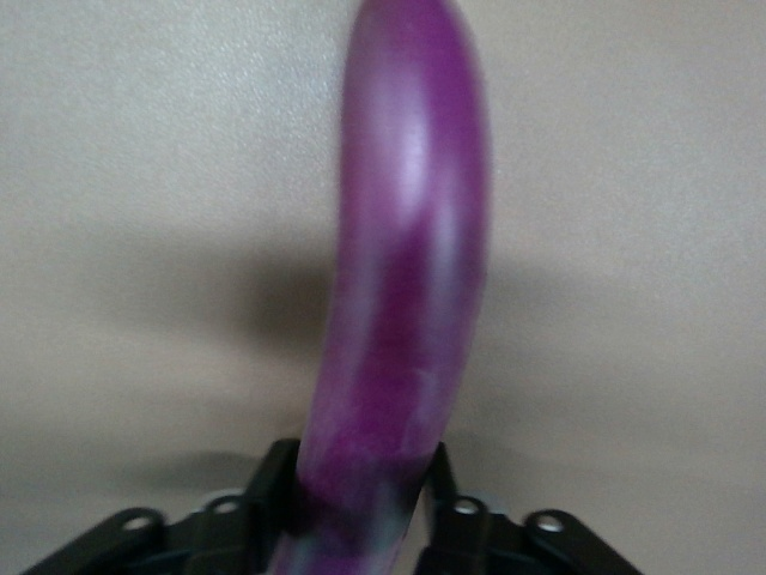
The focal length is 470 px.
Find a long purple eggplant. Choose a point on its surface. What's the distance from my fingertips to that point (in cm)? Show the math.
Where the fingertips would meet: pixel (357, 468), depth ≈ 16.4 cm
Long purple eggplant: pixel (413, 170), depth ≈ 10.3 cm
Ahead = object depth − fingertip depth = 10.3 − 16.4 = -6.1 cm
Right of the fingertips ≈ 1.6 cm
Down from the fingertips ≈ -8.9 cm
Total distance = √(ahead² + right² + down²) = √((-6.1)² + 1.6² + (-8.9)²) = 10.9 cm
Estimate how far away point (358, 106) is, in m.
0.11
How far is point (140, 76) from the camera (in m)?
0.13
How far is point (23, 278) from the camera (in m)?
0.13
